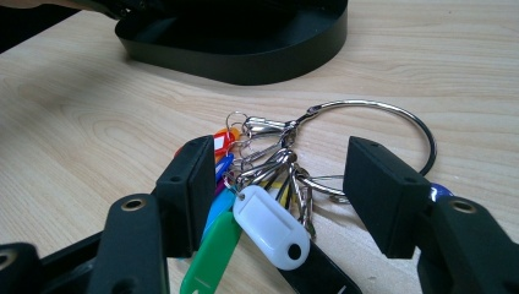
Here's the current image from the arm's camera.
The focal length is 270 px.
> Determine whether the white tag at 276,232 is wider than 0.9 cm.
yes
